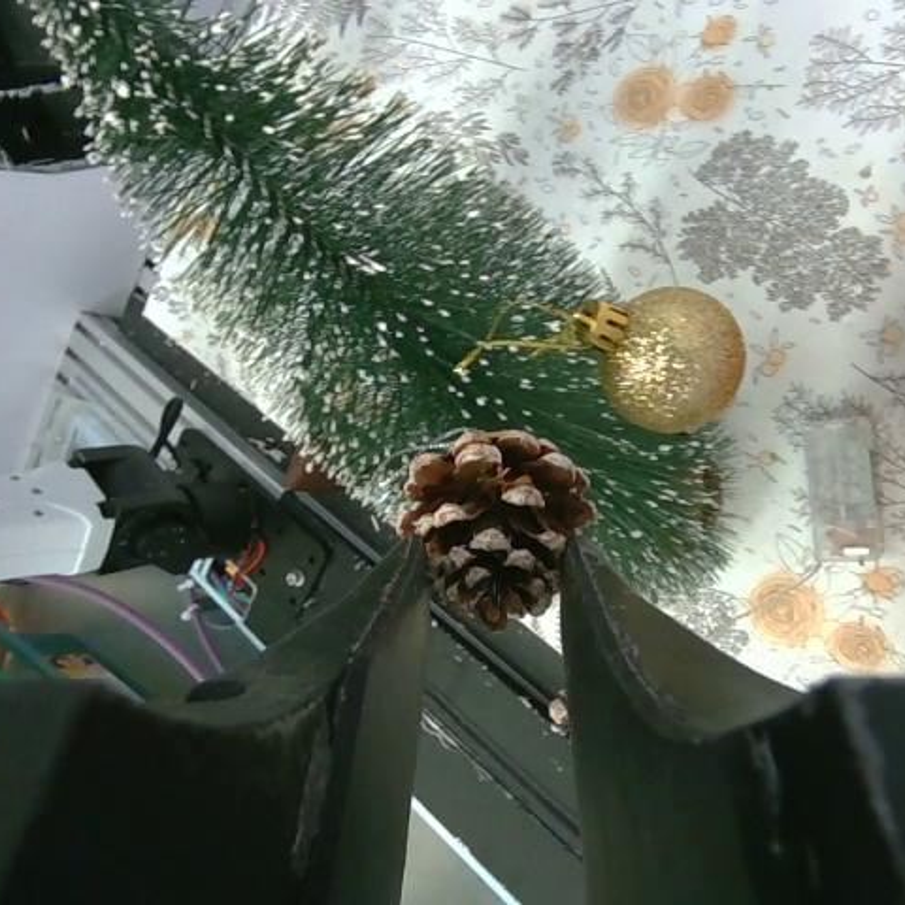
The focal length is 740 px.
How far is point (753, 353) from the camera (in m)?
0.431
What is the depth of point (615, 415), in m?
0.209
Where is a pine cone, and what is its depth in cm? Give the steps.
Location: (502, 504)
Edge pixels: (444, 602), (531, 437)
Span in pixels = √((531 - 444)² + (602 - 437)²) = 187 px
Real span ≈ 3.6 cm
Distance = focal length · real span / span in pixels = 740 · 3.6 / 187 = 14.2 cm
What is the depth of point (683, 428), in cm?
19.1
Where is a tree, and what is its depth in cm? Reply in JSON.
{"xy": [361, 259], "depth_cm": 17.1}
